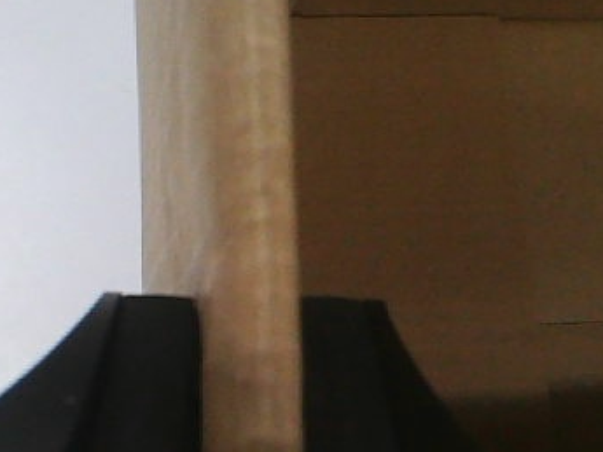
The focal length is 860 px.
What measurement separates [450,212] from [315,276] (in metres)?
0.062

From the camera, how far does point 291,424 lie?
8.3 centimetres

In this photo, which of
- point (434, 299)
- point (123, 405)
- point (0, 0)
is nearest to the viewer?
point (123, 405)

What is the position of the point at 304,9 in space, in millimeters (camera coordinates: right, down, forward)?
(2, -91, 358)

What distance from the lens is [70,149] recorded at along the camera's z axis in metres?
0.561

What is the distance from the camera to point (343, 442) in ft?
0.282

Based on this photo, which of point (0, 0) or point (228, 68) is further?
point (0, 0)

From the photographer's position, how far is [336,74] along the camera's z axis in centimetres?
36.3

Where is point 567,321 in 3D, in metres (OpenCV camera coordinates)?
(0.107, 0.038, 0.366)

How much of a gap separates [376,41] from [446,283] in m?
0.106

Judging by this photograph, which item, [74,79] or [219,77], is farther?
[74,79]

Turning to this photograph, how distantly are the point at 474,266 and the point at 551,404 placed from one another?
0.198 ft

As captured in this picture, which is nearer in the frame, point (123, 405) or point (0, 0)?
point (123, 405)

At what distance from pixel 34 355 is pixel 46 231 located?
0.095 m

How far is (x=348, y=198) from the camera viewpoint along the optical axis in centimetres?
35.4

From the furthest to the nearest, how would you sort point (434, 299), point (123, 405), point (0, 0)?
point (0, 0), point (434, 299), point (123, 405)

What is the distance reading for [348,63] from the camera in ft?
1.195

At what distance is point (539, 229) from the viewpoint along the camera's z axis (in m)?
0.368

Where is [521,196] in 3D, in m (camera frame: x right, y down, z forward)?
(0.091, -0.013, 0.370)

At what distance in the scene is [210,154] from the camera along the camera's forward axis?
0.098 metres

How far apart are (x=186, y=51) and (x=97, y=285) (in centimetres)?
40.2

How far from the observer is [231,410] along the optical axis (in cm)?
8.5

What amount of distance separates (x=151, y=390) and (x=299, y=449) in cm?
1.7
